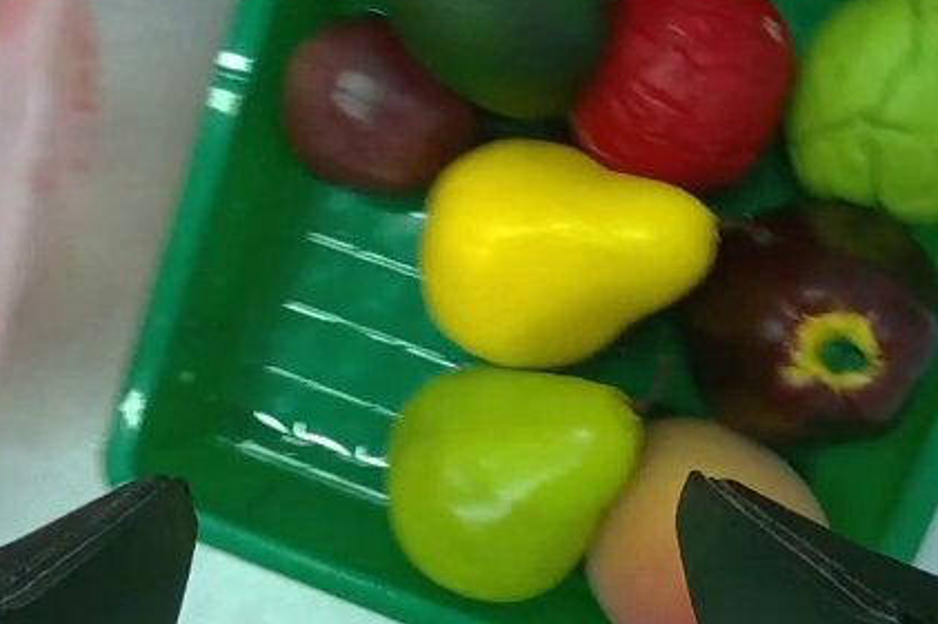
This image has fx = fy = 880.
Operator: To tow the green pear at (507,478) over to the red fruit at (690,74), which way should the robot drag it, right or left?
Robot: Right
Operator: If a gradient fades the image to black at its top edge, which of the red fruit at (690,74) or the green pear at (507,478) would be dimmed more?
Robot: The red fruit
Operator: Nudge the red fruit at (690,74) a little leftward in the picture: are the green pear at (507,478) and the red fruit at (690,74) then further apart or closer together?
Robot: Closer together
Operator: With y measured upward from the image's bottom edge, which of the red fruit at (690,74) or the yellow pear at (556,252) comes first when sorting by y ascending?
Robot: The yellow pear
